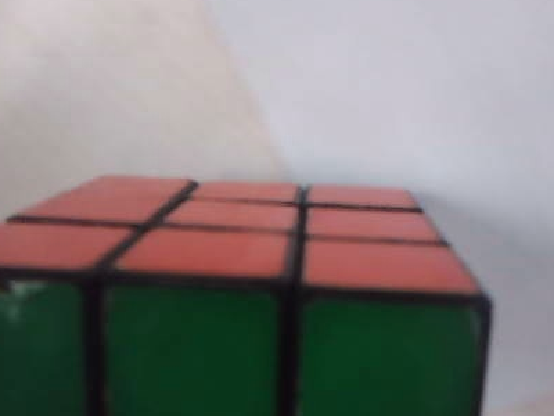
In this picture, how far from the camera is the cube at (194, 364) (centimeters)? 6.5 centimeters
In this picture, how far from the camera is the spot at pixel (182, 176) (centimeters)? 13.6 centimeters
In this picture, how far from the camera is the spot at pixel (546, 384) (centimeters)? 11.9 centimeters
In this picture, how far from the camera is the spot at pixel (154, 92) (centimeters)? 13.5 centimeters
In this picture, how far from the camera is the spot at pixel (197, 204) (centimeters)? 10.9 centimeters
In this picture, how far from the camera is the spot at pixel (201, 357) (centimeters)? 6.5 centimeters
